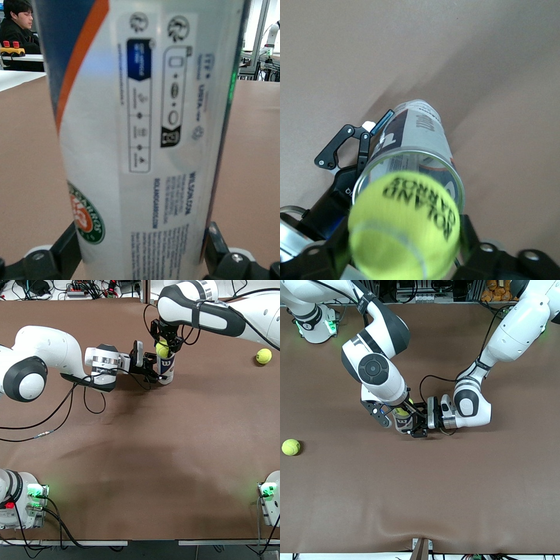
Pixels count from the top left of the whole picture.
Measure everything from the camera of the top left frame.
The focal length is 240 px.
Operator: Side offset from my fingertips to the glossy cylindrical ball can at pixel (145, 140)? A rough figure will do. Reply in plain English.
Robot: Around 6 millimeters right.
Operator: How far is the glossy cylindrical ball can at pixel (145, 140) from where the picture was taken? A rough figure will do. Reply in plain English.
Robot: The glossy cylindrical ball can at pixel (145, 140) sits about 72 millimeters away.
